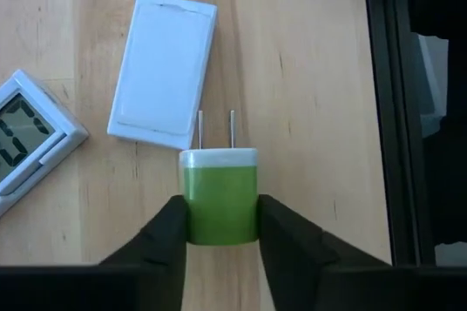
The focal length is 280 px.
<question>How big a vertical shift, in the gripper frame, aims the gripper at the green charger? Roughly is fine.</question>
<answer>up: 17 mm</answer>
<question>How far does the white box at x=156, y=103 sit to either side of the jaws? Roughly is fine.</question>
<answer>left: 27 mm</answer>
<question>pointing line of jaws within 51 mm of the small clock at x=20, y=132</question>
<answer>no</answer>
<question>How much higher or lower than the tool line is the white box at x=156, y=103, as seen by the wrist camera? Roughly is fine.</question>
<answer>up: 37 mm</answer>
<question>How far away does the small clock sit from the point where this was shot? Roughly is fine.</question>
<answer>about 110 mm</answer>
<question>how much left or right till im lined up with the green charger
Roughly is fine.</question>
<answer>left: 3 mm</answer>
